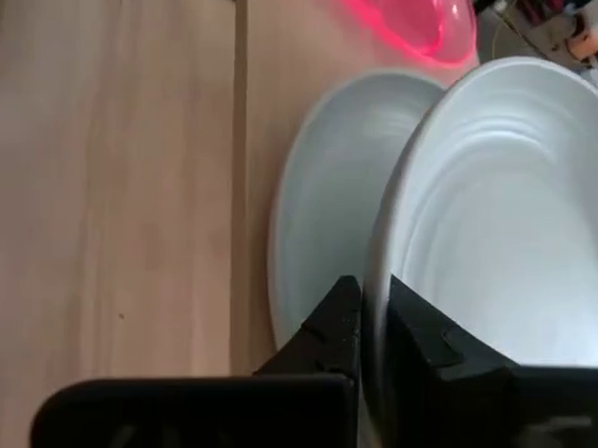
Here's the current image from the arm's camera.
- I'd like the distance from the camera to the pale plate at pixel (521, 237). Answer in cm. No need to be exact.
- 15 centimeters.
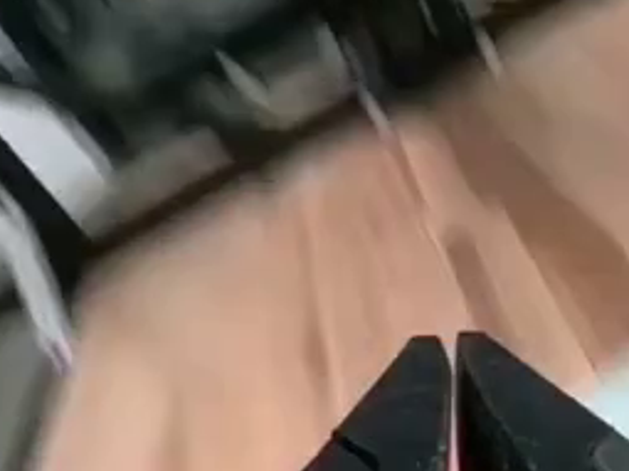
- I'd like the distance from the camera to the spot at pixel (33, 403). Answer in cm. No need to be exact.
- 62 centimeters.
